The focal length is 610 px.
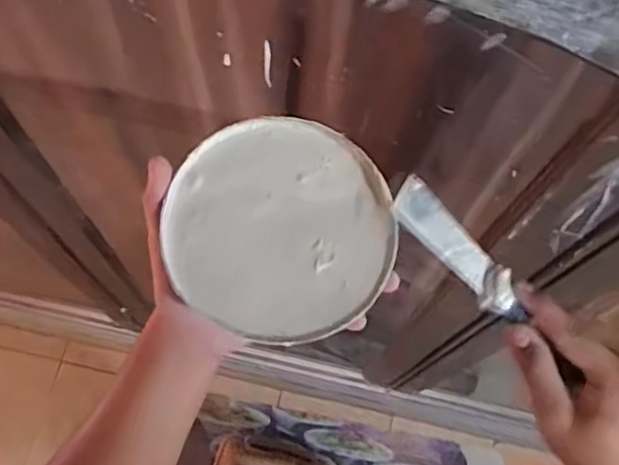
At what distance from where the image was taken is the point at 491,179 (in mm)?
915

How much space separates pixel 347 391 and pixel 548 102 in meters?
1.437

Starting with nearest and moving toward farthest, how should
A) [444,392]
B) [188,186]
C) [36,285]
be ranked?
[188,186], [444,392], [36,285]

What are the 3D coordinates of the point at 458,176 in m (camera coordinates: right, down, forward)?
(0.224, -0.084, 0.932)

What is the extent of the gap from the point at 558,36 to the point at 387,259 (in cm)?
18.0

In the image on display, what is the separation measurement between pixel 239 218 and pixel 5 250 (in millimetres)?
1971

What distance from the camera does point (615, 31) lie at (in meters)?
0.388

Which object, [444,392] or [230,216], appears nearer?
[230,216]

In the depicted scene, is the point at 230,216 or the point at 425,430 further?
the point at 425,430

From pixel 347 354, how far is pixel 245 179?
166.8 centimetres

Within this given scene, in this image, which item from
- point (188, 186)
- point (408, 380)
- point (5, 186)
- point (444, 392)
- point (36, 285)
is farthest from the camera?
point (36, 285)

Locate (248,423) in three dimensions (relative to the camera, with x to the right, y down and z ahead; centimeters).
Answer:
(-20.4, 63.6, 203.4)

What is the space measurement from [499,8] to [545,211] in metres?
0.278

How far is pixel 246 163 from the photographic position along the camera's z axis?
16.20 inches

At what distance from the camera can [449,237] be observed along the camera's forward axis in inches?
16.69

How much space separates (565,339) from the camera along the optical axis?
0.416 meters

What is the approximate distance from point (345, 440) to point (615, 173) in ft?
5.424

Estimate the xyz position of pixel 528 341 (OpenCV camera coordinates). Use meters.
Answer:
(0.148, 0.074, 0.422)

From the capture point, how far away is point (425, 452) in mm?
2060

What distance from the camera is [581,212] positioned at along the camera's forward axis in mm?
599

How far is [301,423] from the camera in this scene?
2028mm

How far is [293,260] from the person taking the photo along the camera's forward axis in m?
0.400

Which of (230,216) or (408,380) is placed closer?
(230,216)
